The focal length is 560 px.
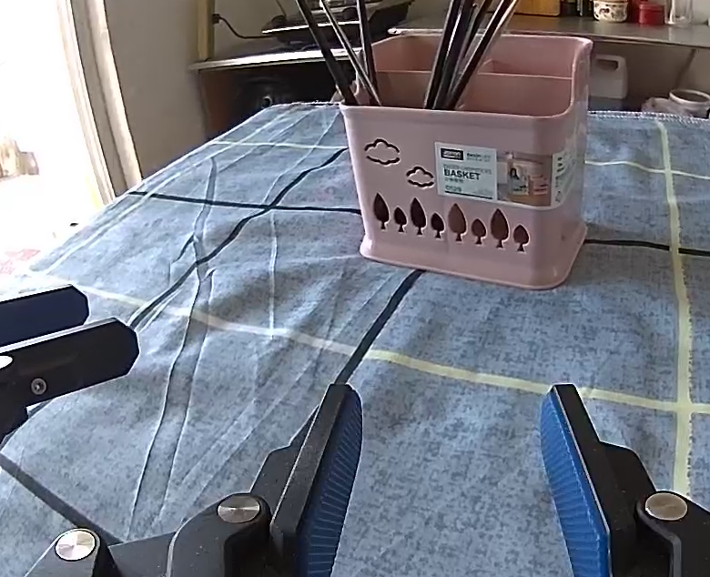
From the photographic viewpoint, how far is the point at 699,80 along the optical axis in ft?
4.370

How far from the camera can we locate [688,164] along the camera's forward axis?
455 millimetres

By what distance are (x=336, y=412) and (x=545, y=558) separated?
0.128 metres

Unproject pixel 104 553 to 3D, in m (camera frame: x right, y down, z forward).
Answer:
(-0.039, 0.039, 0.072)

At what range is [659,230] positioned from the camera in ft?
1.165

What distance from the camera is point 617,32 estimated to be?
1089 millimetres

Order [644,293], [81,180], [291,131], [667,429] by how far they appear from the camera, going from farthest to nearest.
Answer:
[81,180] → [291,131] → [644,293] → [667,429]

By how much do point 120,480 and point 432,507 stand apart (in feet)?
0.487

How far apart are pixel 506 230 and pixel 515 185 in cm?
3.3

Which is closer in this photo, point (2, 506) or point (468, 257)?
point (2, 506)

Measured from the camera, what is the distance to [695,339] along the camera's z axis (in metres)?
0.256

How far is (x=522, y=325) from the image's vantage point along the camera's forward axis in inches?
11.75

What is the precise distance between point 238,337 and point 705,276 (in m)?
0.291

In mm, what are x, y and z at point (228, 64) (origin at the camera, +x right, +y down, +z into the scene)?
(-370, -617, 1460)

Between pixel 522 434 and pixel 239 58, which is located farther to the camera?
pixel 239 58

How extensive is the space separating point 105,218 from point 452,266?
14.19 inches

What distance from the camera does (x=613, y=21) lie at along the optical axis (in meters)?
1.247

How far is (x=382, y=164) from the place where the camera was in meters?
0.347

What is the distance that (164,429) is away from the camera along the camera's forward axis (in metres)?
0.272

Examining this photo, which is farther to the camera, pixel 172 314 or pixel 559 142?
pixel 172 314

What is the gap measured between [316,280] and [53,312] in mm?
194

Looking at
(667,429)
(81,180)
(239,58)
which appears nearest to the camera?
(667,429)

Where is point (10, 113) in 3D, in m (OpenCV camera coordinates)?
(-2.345, -1.098, 3.090)
